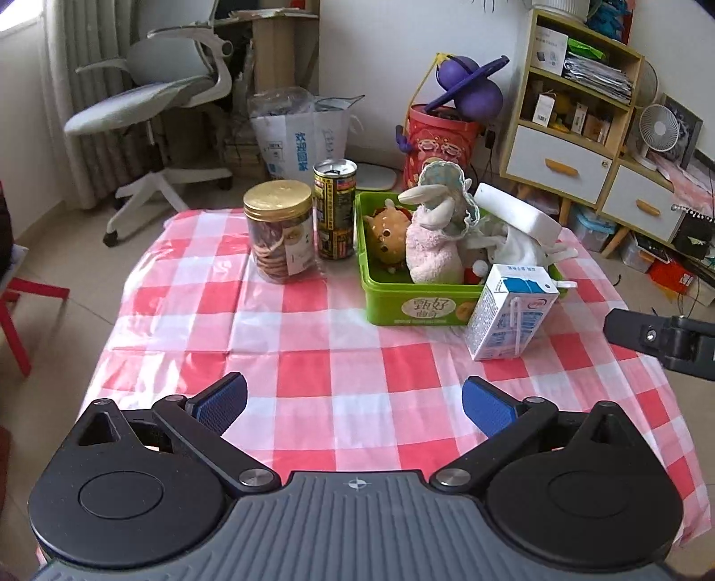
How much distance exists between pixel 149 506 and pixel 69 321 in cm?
105.6

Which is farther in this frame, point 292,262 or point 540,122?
point 540,122

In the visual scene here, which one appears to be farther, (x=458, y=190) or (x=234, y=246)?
(x=234, y=246)

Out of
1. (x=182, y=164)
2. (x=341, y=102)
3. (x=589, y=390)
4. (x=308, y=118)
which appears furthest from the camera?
(x=182, y=164)

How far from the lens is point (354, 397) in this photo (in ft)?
1.01

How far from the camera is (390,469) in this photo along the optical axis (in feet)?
0.84

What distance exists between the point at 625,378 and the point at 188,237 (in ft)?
2.18

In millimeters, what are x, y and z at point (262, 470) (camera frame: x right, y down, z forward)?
(-20, 36, 63)

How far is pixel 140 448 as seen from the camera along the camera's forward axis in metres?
0.06

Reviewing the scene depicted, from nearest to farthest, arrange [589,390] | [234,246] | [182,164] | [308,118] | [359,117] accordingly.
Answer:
[589,390]
[234,246]
[308,118]
[359,117]
[182,164]

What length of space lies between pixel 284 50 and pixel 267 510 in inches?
58.63

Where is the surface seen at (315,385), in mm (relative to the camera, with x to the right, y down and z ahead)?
(-40, 81, 314)

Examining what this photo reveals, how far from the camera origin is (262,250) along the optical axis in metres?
0.39

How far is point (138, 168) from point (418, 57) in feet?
4.35

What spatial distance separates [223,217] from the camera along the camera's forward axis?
20.24 inches

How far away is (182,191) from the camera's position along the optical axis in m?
1.20

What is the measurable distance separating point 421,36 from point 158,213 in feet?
3.95

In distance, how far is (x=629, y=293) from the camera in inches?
35.91

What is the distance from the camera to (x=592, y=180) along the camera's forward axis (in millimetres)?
855

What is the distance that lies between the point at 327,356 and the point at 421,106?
1.04m

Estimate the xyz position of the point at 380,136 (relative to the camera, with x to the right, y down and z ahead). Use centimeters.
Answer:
(9.9, -69.4, 128.0)

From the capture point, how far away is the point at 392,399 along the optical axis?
0.31 metres

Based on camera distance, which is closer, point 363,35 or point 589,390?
point 589,390
